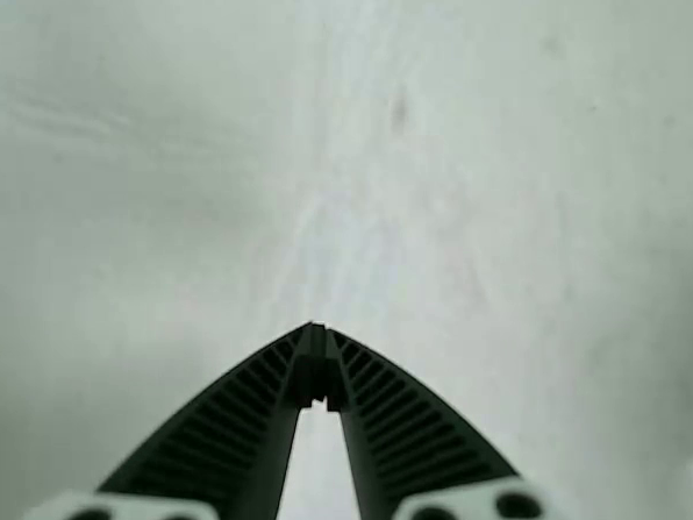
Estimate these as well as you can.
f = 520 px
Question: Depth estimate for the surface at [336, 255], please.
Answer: 18.2 centimeters

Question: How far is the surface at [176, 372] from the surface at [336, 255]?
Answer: 7.1 centimeters

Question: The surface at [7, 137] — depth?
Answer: 18.5 centimeters

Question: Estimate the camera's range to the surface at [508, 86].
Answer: 17.7 centimeters

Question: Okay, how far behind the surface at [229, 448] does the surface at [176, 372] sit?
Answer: 9.8 centimeters

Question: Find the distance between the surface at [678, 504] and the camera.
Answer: 18.0 centimeters

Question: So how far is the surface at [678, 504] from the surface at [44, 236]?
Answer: 24.0 centimeters

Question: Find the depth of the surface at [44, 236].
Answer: 18.6 centimeters

